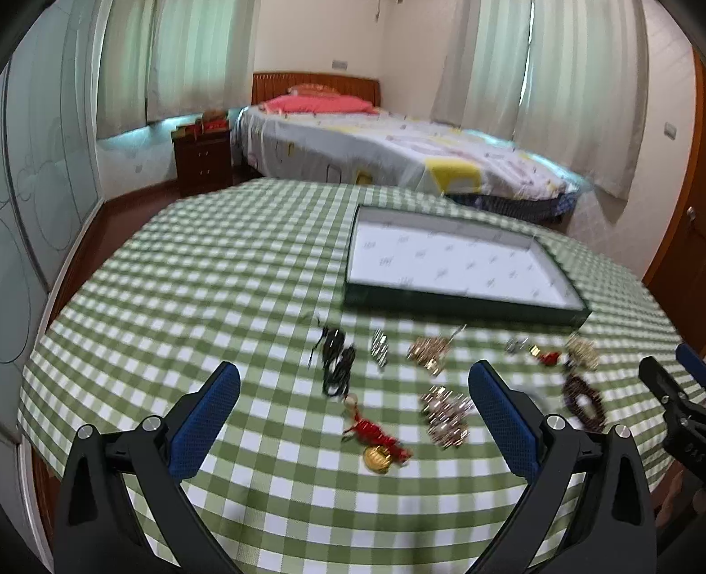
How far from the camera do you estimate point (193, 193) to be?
1.804m

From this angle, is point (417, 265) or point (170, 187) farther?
point (170, 187)

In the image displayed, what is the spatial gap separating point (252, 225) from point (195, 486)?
0.378 meters

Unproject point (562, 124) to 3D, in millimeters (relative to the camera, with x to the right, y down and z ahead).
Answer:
(1296, -1005, 1118)

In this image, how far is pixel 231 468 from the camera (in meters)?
0.149

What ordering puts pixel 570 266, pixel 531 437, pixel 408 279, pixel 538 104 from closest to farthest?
pixel 531 437, pixel 408 279, pixel 570 266, pixel 538 104

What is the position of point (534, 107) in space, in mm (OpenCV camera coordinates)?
(1194, -1187, 1243)

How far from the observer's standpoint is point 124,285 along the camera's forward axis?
11.02 inches

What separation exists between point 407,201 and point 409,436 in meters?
0.470

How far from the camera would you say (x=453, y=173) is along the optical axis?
66.0cm

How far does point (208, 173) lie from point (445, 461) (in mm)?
2242

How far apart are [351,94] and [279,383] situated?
293.5 centimetres

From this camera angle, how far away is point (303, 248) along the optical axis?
374 millimetres

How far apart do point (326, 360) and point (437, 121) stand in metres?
2.397

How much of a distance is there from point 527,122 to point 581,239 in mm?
863

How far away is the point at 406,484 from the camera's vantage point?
154mm

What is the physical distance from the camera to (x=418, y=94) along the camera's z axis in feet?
6.809

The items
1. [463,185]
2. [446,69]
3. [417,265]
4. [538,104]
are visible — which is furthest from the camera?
[446,69]

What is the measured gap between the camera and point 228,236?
38.9 cm

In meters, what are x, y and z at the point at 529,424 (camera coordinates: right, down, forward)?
(0.054, 0.042, 0.064)

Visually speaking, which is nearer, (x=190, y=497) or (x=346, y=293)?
(x=190, y=497)

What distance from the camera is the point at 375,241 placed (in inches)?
15.85

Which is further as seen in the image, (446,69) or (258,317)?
(446,69)
